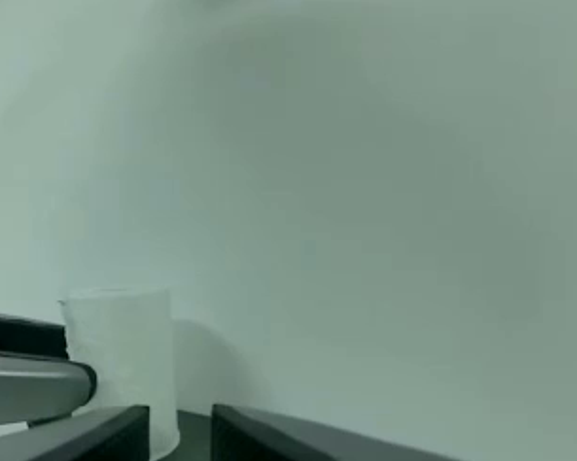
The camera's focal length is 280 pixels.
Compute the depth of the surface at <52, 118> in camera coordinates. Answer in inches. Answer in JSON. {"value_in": 10.3}
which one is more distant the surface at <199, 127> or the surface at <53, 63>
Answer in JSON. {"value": "surface at <53, 63>"}
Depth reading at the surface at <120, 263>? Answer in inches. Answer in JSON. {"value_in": 8.5}
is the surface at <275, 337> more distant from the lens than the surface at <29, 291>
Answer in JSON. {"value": false}
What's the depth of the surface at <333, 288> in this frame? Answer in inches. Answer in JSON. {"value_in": 7.5}
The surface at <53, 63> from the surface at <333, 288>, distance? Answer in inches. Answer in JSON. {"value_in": 17.4}
